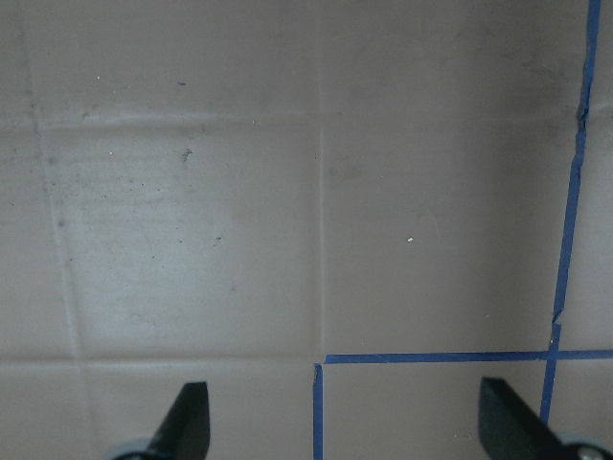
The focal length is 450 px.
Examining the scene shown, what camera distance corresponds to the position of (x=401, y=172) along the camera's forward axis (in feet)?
1.335

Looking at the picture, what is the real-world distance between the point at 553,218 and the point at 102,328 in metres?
0.450

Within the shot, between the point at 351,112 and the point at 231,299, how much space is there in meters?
0.211

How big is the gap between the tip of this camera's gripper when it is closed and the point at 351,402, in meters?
0.328

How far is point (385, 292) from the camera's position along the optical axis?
434 mm

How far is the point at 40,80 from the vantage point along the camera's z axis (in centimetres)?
39.1

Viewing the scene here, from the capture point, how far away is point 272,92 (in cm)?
39.2

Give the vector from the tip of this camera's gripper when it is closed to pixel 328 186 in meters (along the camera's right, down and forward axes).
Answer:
(0.006, -0.098, 0.250)

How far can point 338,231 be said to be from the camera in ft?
1.380

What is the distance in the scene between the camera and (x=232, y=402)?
465 mm

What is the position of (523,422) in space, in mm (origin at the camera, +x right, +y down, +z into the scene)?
(56, 50, 116)

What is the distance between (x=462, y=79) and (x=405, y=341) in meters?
0.253

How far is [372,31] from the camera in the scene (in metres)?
0.379

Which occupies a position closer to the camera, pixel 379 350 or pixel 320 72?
pixel 320 72

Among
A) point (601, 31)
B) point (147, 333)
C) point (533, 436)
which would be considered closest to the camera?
point (533, 436)

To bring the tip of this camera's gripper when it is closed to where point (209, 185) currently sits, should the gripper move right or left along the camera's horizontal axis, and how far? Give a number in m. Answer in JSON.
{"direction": "left", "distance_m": 0.103}

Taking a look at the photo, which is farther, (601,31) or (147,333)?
(147,333)

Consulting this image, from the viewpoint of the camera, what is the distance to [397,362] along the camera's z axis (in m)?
0.452

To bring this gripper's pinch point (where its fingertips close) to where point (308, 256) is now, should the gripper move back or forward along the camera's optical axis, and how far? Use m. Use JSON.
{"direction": "forward", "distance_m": 0.266}

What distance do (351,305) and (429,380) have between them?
116 millimetres

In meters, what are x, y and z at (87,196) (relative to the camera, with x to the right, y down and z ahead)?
(-0.206, -0.031, 0.415)

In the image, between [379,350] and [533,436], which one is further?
[379,350]

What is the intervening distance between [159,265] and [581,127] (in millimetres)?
409

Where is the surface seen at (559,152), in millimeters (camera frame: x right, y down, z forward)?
(227, -70, 401)

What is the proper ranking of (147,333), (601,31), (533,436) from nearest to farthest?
(533,436), (601,31), (147,333)

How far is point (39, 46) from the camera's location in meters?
0.385

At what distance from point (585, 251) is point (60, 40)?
1.685 feet
